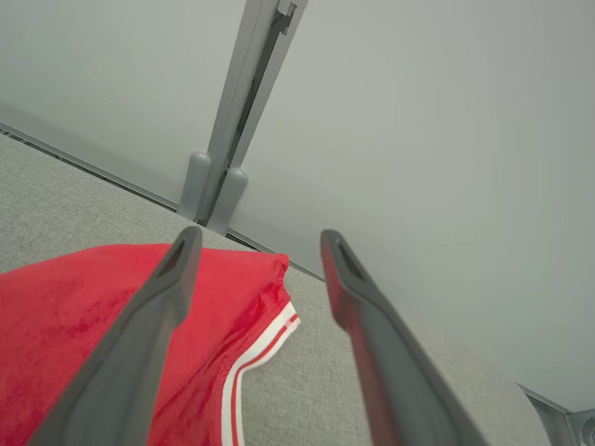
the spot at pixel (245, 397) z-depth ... 215 mm.
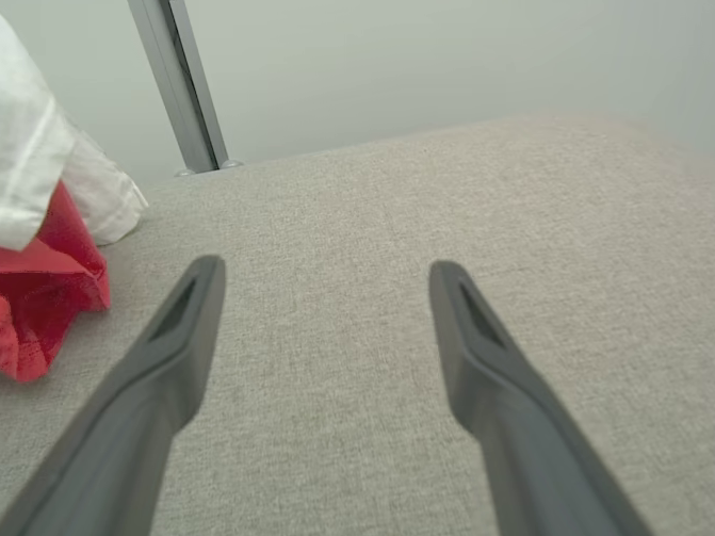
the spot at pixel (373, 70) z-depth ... 695 mm.
